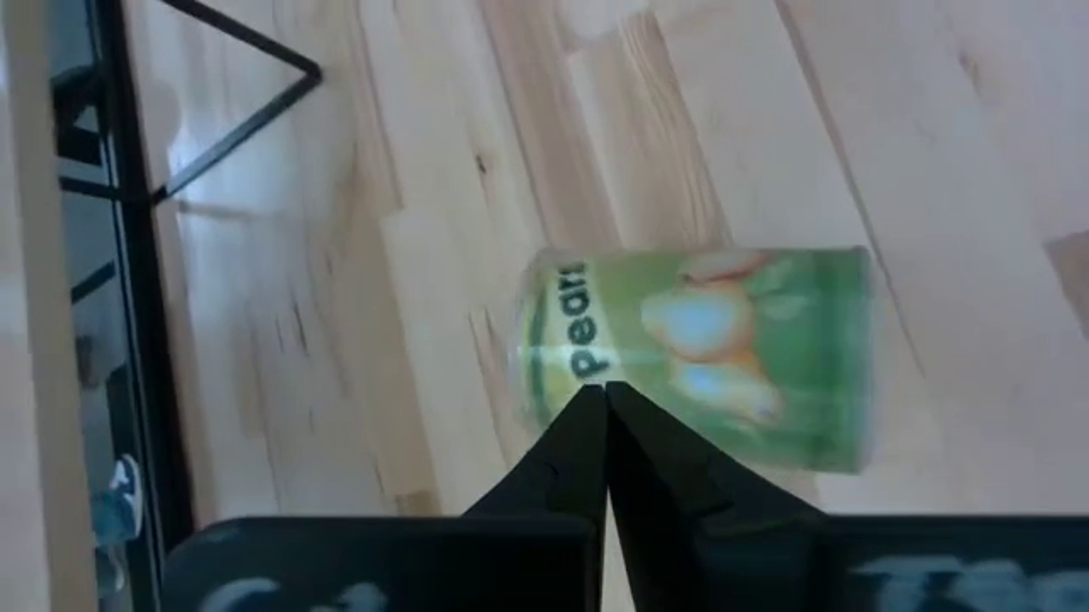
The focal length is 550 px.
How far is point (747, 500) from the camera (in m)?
0.061
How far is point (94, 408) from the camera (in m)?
0.417
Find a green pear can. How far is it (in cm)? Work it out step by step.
Pixel: (727, 328)
Opposite edges: (511, 360), (870, 360)
Span in pixels = 870 - 511 = 359 px
Actual span ≈ 10.9 cm
Depth = focal length * actual span / span in pixels = 550 * 10.9 / 359 = 16.7 cm
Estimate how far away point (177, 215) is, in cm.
40.8
